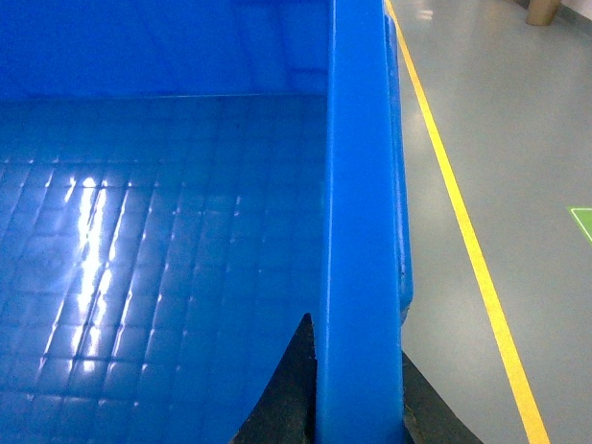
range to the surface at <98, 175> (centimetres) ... 29
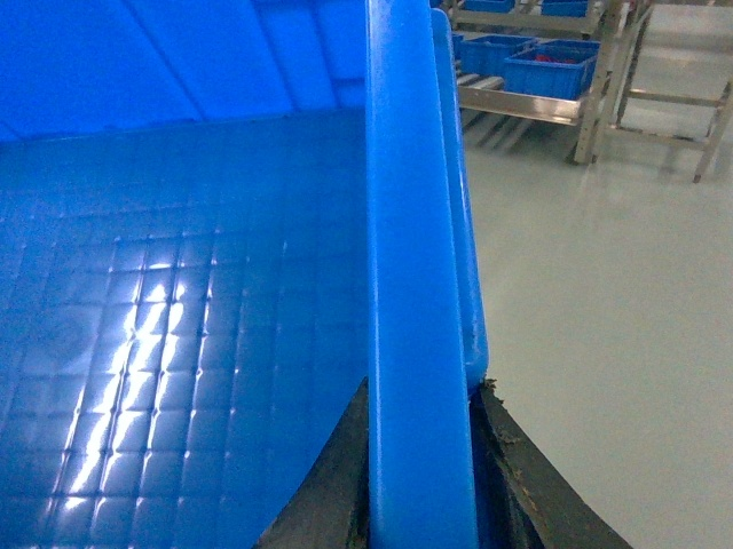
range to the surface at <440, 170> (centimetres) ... 9
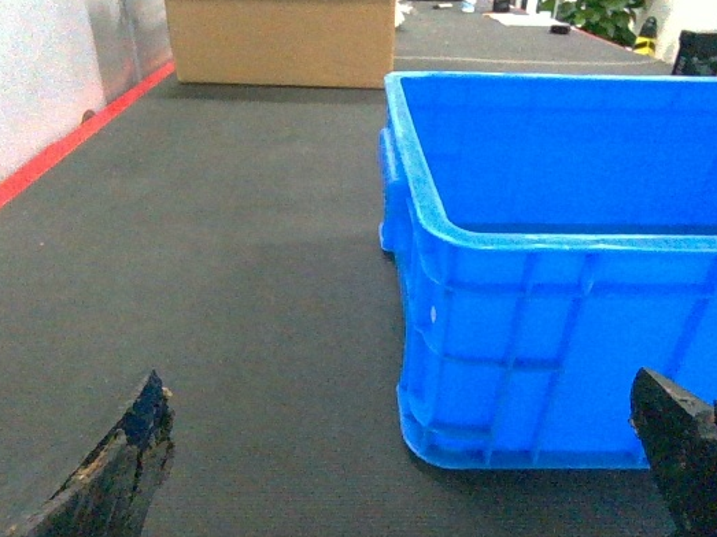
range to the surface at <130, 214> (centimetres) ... 65
